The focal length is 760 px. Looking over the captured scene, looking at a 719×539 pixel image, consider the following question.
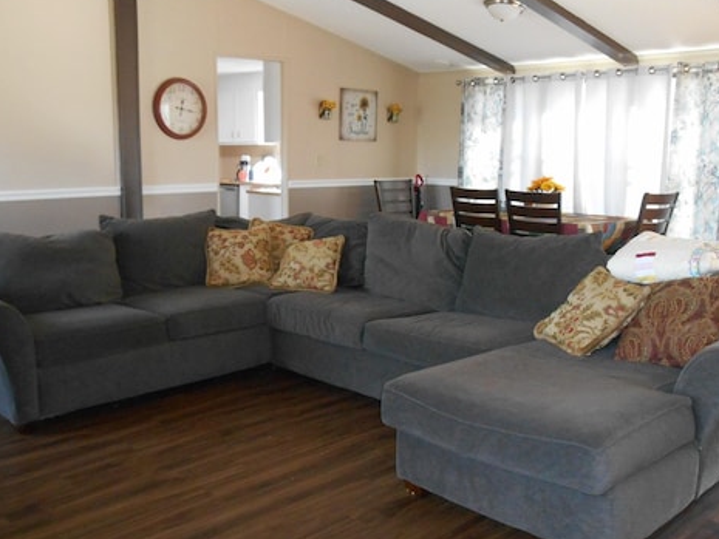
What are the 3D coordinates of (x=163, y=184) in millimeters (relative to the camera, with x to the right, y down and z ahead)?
(-1646, -712, 6329)

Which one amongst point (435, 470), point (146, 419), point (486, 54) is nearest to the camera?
point (435, 470)

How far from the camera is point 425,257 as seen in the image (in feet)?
14.0

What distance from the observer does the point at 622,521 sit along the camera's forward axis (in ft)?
7.88

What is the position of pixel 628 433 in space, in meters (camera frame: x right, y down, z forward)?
(0.83, 0.50, 2.37)

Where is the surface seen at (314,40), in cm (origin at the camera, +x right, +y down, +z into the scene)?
(-44, -223, 744)

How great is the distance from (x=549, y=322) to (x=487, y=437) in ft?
3.46

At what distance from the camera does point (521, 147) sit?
762 centimetres

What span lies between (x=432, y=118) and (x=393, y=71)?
671 millimetres

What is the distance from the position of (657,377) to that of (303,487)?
1423 millimetres

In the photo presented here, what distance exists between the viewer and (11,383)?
133 inches

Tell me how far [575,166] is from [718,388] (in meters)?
4.84

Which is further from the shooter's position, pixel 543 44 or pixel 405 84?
pixel 405 84

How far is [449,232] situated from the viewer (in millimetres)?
4246

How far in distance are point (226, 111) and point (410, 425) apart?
7.28 meters

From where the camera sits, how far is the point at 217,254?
184 inches

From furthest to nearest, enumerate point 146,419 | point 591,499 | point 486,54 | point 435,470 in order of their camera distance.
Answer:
point 486,54 > point 146,419 > point 435,470 > point 591,499

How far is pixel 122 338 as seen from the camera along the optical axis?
3.78m

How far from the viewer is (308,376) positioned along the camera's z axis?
4282mm

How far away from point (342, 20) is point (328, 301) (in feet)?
12.9

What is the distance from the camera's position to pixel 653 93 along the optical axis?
22.0ft

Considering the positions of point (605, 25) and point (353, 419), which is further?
point (605, 25)

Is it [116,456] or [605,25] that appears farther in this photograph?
[605,25]
